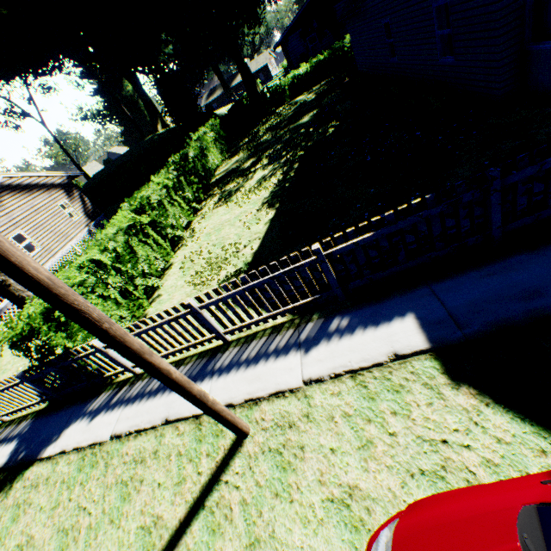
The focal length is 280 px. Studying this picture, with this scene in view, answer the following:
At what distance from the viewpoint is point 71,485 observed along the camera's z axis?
4.81 m

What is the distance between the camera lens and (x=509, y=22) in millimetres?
6363

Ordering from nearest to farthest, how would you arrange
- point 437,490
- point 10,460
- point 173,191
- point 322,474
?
point 437,490 < point 322,474 < point 10,460 < point 173,191

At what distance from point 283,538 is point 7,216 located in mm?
23975

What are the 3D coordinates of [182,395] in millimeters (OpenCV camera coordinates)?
(-1057, 1372, 3146)

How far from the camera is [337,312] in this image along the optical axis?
473cm

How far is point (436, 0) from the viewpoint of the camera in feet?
26.7

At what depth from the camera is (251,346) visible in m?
5.15

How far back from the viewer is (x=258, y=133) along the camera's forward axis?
22.1 meters

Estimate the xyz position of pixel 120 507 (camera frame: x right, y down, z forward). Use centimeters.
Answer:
(-227, 341, 405)

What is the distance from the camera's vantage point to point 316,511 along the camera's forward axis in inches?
115

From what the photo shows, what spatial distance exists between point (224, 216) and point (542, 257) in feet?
32.8

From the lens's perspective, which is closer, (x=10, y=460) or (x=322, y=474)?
(x=322, y=474)

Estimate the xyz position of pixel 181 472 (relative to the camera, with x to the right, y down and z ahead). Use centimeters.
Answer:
(-137, 285, 399)

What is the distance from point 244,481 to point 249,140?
22.9m

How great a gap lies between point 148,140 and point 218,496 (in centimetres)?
5011

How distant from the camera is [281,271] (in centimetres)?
461

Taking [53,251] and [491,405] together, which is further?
[53,251]

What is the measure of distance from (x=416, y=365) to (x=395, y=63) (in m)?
14.8

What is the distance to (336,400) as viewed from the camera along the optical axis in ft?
12.0

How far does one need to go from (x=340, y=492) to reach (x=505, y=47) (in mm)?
9912

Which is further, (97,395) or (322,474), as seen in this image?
(97,395)

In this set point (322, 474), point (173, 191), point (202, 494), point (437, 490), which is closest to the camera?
point (437, 490)
